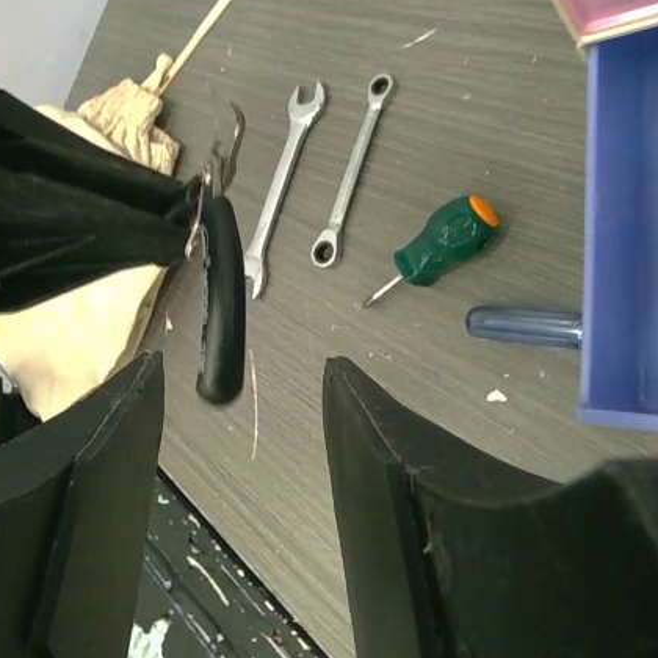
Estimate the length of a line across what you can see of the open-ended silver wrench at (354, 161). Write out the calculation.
Actual size ≈ 13.9 cm
Endpoints: (320, 267), (384, 74)
Apparent size = √((384 - 320)² + (267 - 74)²) = 203 px
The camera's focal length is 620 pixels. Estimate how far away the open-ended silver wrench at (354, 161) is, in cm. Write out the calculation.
Depth = focal length · actual size / apparent size = 620 · 13.9 / 203 = 42.5 cm
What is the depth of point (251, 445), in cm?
44.3
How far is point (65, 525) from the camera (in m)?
0.072
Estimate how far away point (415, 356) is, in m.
0.372
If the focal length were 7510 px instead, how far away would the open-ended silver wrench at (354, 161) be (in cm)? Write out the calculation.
Depth = focal length · actual size / apparent size = 7510 · 13.9 / 203 = 514.2 cm
